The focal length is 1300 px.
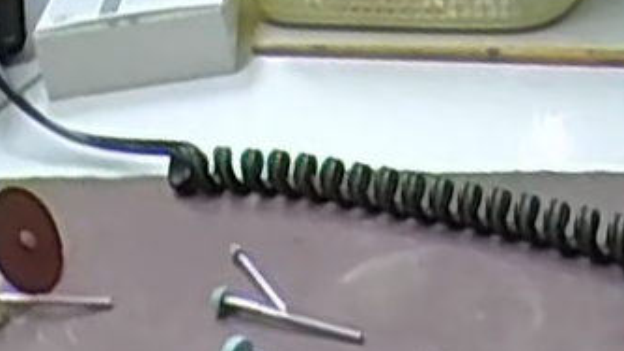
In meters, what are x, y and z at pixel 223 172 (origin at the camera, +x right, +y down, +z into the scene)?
(-0.029, -0.001, 0.424)

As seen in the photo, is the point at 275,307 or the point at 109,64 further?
the point at 109,64

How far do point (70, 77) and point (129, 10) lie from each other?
0.123ft

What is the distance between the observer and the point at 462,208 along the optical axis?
382mm

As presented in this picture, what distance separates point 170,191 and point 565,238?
0.138 m

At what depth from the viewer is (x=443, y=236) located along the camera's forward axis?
38.5 centimetres

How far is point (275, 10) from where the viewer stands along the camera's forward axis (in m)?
0.570

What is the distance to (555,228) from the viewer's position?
365 mm

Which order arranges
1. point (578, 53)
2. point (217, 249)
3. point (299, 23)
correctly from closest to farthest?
1. point (217, 249)
2. point (578, 53)
3. point (299, 23)

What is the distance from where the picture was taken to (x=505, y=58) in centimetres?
50.5

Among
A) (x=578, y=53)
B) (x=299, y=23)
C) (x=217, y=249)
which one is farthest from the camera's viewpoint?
(x=299, y=23)

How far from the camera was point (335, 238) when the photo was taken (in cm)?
39.6

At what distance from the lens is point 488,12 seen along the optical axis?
52.8cm

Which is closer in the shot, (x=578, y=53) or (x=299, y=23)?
(x=578, y=53)

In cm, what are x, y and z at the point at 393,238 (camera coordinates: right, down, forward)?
(2.4, 1.9, 38.9)

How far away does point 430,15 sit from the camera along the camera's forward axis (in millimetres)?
538

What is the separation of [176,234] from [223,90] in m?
0.131

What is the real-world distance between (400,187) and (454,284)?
4.4cm

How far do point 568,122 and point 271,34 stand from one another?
13.8cm

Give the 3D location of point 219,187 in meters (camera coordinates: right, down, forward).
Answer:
(-0.030, 0.004, 0.427)

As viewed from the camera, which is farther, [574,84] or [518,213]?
[574,84]

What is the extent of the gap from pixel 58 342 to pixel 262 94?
0.192 m

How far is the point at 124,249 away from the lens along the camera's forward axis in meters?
0.406
